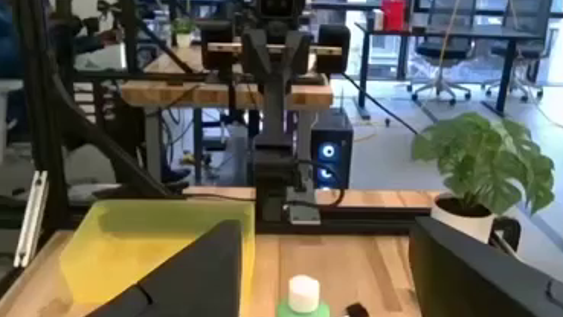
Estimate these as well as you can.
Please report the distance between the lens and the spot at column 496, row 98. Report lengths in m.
About 4.758 metres.

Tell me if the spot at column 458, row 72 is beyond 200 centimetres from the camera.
yes

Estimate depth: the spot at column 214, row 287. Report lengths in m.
It's about 0.080 metres away.

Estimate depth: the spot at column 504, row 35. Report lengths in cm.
432.7 centimetres, roughly.

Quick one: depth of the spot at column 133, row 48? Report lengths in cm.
I'd estimate 189.8 centimetres.

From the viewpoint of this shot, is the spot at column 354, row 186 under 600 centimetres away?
yes

